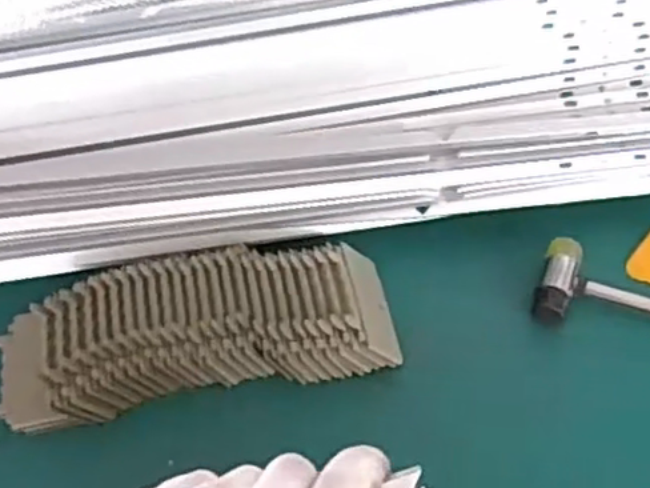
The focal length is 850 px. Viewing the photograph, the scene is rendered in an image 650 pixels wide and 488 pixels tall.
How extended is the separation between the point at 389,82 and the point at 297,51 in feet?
0.233

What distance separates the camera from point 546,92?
60.9 centimetres

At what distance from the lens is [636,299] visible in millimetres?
580

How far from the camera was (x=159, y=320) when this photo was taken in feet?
1.826

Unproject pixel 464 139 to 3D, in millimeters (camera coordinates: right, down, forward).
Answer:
(95, -72, 582)

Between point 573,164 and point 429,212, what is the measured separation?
0.103 metres

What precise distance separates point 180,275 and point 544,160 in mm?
259

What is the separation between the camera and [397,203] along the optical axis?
60.2 centimetres

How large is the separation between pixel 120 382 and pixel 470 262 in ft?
0.861

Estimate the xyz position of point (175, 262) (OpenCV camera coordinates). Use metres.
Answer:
(-0.102, 0.012, 0.582)

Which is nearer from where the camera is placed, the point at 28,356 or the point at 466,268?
the point at 28,356

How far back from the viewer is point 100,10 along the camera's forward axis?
22.36 inches

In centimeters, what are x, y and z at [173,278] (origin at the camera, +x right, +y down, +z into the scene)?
(-10.2, 2.2, 57.5)

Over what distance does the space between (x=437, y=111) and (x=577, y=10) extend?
0.413 ft

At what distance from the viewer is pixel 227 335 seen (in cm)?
55.1

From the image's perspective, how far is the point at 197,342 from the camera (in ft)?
1.802

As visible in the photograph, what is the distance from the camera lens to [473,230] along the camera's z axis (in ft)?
2.057

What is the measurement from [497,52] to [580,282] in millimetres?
173

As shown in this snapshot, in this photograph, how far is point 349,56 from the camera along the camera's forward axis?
0.620 m
